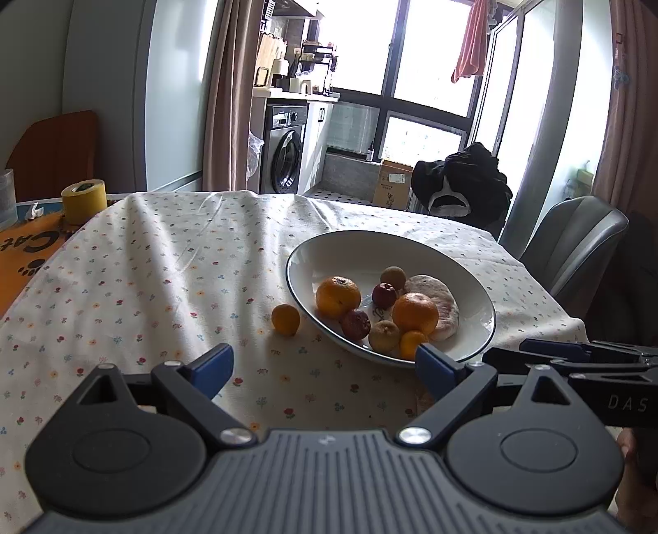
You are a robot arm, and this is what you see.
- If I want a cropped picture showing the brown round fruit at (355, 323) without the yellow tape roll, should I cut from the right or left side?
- Left
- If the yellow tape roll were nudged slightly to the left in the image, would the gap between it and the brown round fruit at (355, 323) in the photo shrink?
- No
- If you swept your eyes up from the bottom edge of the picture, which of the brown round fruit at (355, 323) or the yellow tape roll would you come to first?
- The brown round fruit
